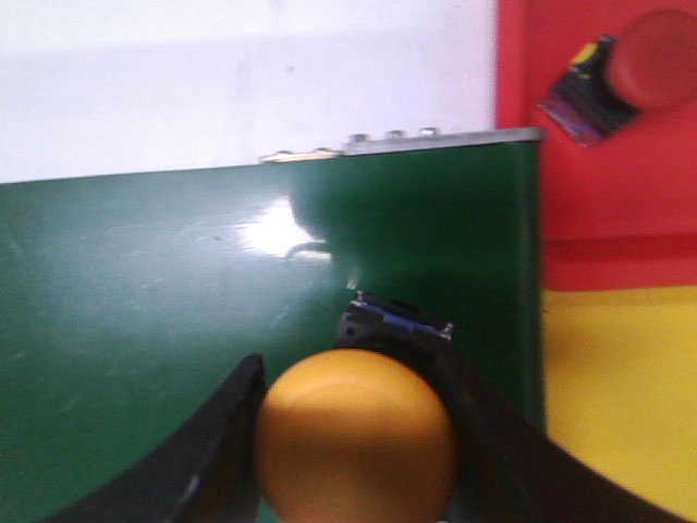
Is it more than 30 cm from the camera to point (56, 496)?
Nope.
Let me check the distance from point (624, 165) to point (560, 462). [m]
It's about 0.25 m.
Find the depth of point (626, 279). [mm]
About 249 mm from the camera.
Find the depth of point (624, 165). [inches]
It's 11 in away.
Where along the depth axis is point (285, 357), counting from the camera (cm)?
It's roughly 21 cm from the lens.
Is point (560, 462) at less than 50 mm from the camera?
Nope.
